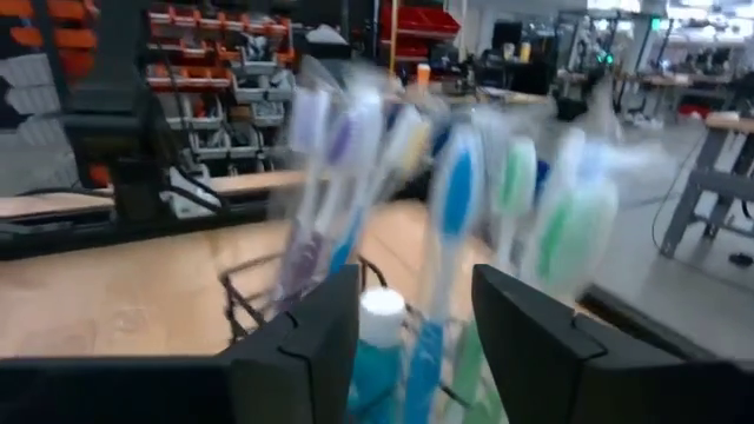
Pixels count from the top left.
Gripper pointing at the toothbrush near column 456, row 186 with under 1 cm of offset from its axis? No.
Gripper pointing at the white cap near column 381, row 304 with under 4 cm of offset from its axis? No.
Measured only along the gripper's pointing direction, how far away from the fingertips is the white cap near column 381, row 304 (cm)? 6.0
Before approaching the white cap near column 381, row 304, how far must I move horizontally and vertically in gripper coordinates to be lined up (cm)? left: 0.9, then down: 4.9
